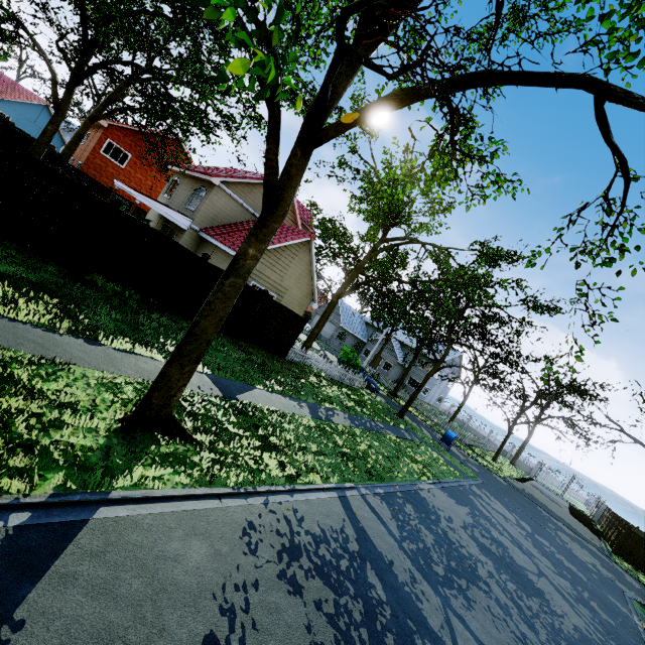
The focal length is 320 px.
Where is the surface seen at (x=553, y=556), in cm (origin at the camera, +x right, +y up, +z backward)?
(933, -945, -1301)

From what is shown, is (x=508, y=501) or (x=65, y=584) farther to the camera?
(x=508, y=501)

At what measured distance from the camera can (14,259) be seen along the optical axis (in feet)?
24.5

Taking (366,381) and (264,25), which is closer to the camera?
(264,25)

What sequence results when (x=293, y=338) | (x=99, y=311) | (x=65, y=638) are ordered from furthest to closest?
(x=293, y=338) > (x=99, y=311) > (x=65, y=638)

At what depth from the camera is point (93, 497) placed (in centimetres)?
364

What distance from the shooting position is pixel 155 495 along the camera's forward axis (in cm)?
417

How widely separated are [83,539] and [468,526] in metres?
10.9

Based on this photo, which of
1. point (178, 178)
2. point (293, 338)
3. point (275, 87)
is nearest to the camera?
point (275, 87)

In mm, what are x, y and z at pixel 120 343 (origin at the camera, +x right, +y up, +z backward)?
(-4579, -468, -7309)

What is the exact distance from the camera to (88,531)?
3.32 meters

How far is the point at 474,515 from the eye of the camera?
465 inches

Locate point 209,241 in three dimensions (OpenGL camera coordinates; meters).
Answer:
(-6.90, 4.94, -19.64)

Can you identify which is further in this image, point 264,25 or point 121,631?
point 121,631

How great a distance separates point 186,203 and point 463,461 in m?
25.2

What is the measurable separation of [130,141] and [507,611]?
1480 inches

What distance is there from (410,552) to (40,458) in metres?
6.70

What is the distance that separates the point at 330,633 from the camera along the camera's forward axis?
3852 mm

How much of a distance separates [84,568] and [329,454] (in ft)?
20.9

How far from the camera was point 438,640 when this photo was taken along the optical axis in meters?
4.81

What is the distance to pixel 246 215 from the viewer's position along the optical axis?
21.3m

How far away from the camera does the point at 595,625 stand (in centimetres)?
895

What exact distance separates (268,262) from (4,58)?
1216 cm
